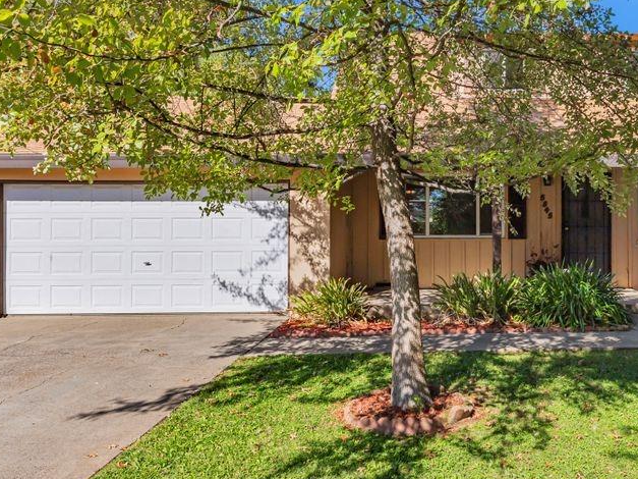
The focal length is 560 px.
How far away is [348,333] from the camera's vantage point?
8258 mm

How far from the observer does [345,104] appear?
3.63 meters

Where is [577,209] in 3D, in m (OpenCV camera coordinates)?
(5.49, -0.63, 10.94)

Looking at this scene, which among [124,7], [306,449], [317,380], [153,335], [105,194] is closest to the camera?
[124,7]

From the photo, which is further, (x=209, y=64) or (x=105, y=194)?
(x=105, y=194)

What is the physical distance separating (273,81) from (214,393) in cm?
315

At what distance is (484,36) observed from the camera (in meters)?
4.53

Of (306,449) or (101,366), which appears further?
(101,366)

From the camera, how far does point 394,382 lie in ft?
16.5

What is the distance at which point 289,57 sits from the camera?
2882 mm

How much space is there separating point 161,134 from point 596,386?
458 cm

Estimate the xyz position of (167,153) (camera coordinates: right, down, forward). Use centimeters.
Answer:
(-113, -69, 472)

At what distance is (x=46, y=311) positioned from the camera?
11191mm

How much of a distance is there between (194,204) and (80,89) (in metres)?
7.63

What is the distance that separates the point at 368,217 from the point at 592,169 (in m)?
7.32

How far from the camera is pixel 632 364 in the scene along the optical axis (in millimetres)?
5789

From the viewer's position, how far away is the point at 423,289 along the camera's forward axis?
11.0m

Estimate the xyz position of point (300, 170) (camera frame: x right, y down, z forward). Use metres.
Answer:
(-0.13, -0.69, 5.72)

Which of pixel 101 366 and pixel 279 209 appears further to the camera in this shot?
pixel 279 209

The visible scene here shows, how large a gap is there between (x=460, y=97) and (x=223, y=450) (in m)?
4.14

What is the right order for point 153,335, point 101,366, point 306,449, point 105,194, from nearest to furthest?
1. point 306,449
2. point 101,366
3. point 153,335
4. point 105,194

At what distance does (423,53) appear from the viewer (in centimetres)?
332

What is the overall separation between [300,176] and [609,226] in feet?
27.5
